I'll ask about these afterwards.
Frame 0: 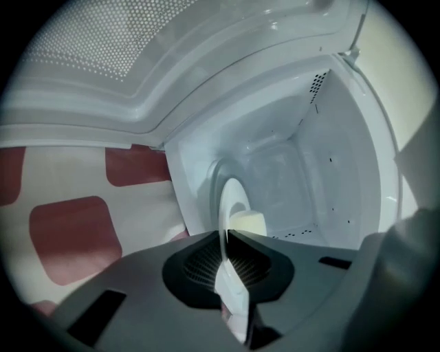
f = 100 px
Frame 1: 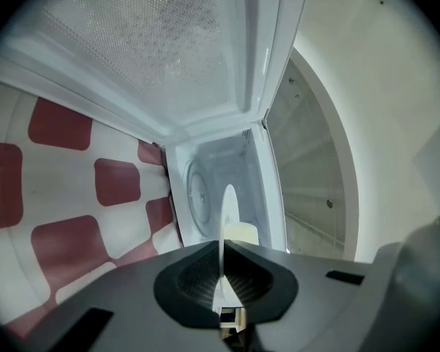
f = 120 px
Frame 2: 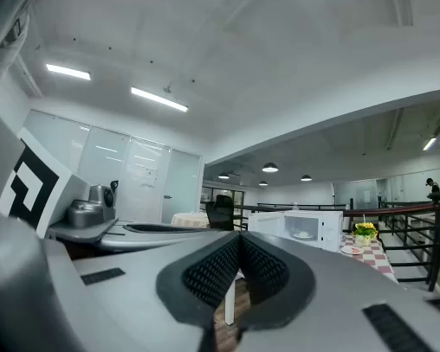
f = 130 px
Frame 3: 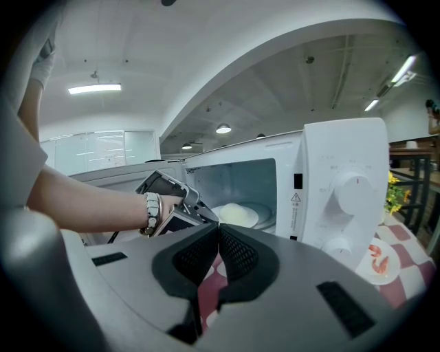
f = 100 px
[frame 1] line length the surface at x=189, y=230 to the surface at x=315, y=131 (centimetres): 367.7
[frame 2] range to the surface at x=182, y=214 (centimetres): 217.6
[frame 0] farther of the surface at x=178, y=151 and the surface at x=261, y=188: surface at x=261, y=188
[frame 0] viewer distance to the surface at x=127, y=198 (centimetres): 9.0
